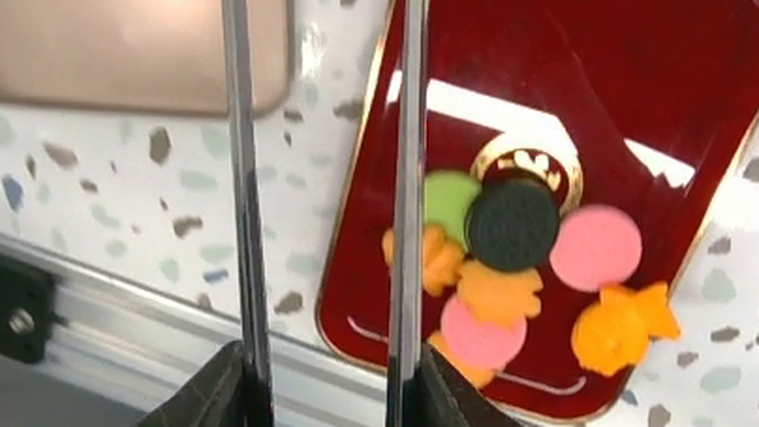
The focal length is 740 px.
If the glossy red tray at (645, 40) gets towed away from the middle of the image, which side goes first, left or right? right
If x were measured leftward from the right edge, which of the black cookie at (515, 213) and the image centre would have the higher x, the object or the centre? the centre
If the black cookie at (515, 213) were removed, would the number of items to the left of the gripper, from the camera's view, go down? no
